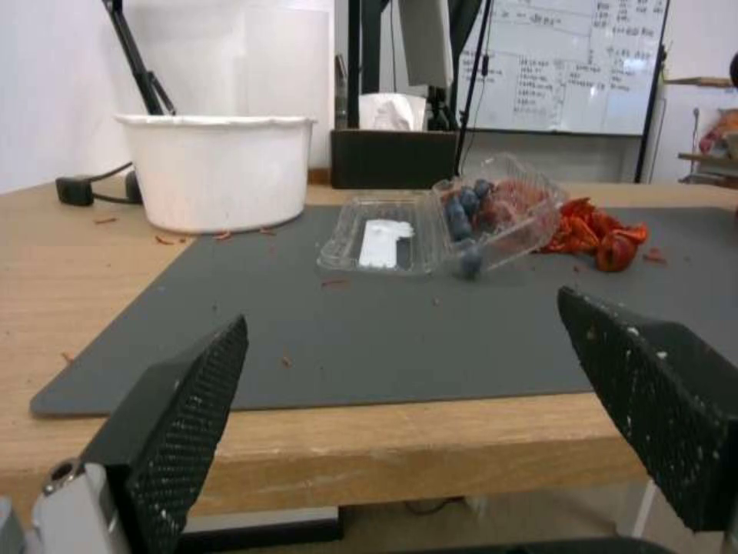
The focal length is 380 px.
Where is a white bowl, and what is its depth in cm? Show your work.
Position in the image: (214, 174)
Edge pixels: (137, 173), (307, 175)
Span in the image = √((307 − 137)² + (175 − 173)²) = 170 px
Physical span ≈ 18.5 cm
Depth = focal length × physical span / span in the image = 380 × 18.5 / 170 = 41.4 cm
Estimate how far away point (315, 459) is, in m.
0.154
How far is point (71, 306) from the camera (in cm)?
26.2
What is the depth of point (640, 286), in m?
0.315
